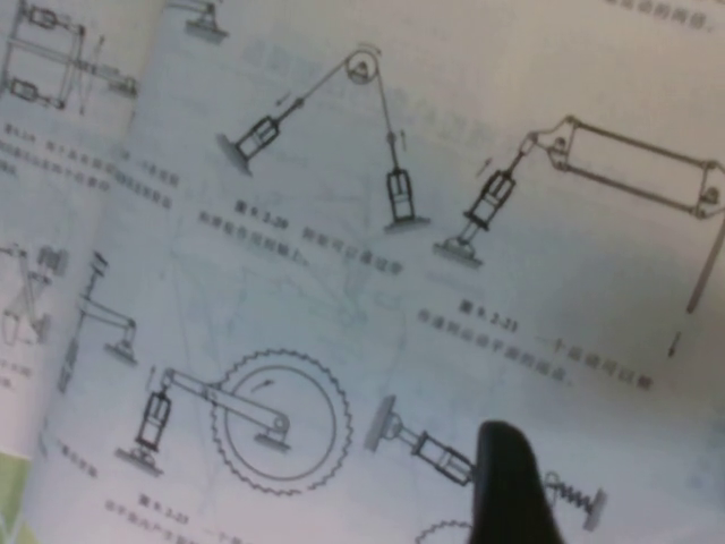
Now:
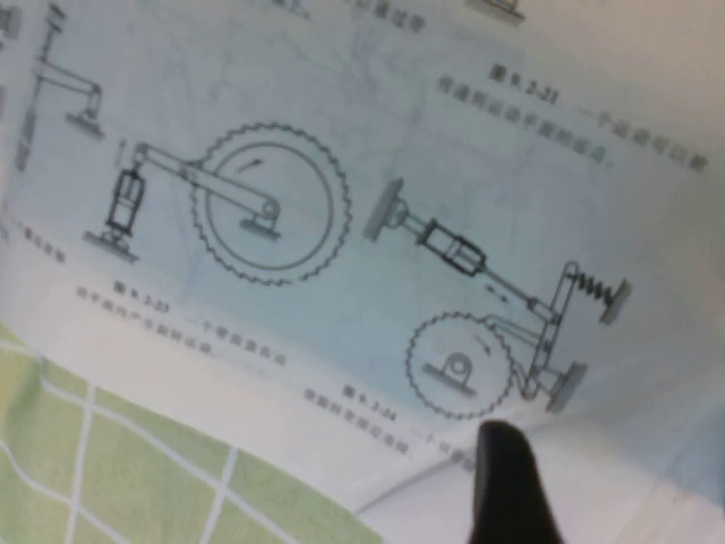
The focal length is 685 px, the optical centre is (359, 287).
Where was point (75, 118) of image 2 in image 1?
[112, 348]
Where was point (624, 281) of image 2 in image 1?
[600, 490]
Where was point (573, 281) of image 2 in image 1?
[555, 490]
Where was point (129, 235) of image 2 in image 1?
[156, 450]
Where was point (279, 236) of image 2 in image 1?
[289, 448]
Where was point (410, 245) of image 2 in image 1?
[406, 455]
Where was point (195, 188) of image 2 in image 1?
[215, 407]
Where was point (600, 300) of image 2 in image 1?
[581, 508]
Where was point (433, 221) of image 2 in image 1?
[424, 433]
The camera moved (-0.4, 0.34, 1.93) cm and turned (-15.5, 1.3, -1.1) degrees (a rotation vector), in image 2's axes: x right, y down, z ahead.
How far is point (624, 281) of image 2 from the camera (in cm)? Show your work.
Same point in image 1: (600, 490)
Lens distortion: small
Without the rotation = (600, 490) rotated by (15.5, -1.3, 1.1) degrees = (571, 302)
Parallax in x = 571 - 624 = -53 px
Pixels from centre = 571 - 359 = 212 px
Depth = (focal length · move right - pixels from centre · move ahead) / parallax = (685 · (-0.4) - 212 · 1.93) / (-53) = (-274 - 409.16) / (-53) = -683.16 / (-53) = 12.9 cm
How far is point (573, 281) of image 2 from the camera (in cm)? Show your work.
Same point in image 1: (555, 490)
Lens distortion: small
Without the rotation = (555, 490) rotated by (15.5, -1.3, 1.1) degrees = (528, 302)
Parallax in x = 528 - 573 = -45 px
Pixels from centre = 528 - 359 = 169 px
Depth = (focal length · move right - pixels from centre · move ahead) / parallax = (685 · (-0.4) - 169 · 1.93) / (-45) = (-274 - 326.17) / (-45) = -600.17 / (-45) = 13.3 cm
